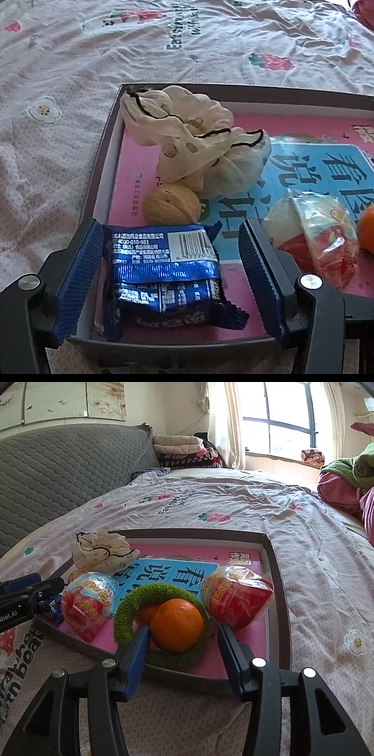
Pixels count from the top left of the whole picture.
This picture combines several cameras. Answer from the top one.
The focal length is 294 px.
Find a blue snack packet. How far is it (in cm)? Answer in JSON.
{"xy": [168, 279], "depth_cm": 12.0}
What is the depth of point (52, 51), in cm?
37.6
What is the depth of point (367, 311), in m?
0.06
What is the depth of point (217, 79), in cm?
35.1
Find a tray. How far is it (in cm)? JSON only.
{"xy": [101, 164], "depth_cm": 18.9}
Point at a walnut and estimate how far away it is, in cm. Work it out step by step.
Position in the image: (170, 205)
Endpoints: (141, 204), (202, 204)
Size in the image = 202 - 141 = 61 px
Real size ≈ 3.4 cm
Depth = focal length · real size / size in the image = 294 · 3.4 / 61 = 16.4 cm
